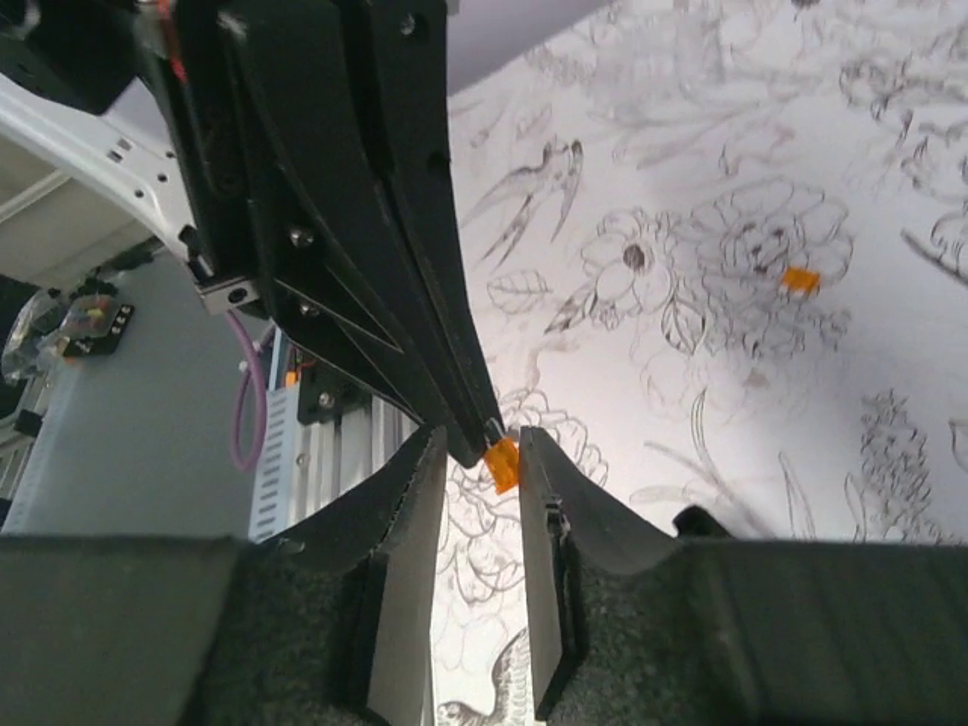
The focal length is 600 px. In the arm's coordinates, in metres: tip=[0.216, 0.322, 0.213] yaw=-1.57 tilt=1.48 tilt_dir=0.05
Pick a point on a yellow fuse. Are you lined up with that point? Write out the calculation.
Yellow fuse: pixel (502, 460)
Spot straight below the gripper: (501, 468)
Gap right in the picture: about 0.000 m
Gap up in the picture: about 0.002 m
Picture right, in the arm's axes = (cos(yaw), sin(yaw)) = (cos(-1.57), sin(-1.57)) = (0.001, -1.000)
Picture up, in the arm's axes = (-sin(yaw), cos(yaw)) = (1.000, 0.001)
Move = gap right * picture right + gap up * picture up = 0.000 * (0.001, -1.000) + 0.002 * (1.000, 0.001) = (0.002, 0.000) m
Goal = tip + move = (0.216, 0.322) + (0.002, 0.000) = (0.218, 0.322) m
Length of the move = sqrt(0.002^2 + 0.000^2) = 0.002 m
Lined up (within 0.02 m)? 0.002 < 0.02, so yes
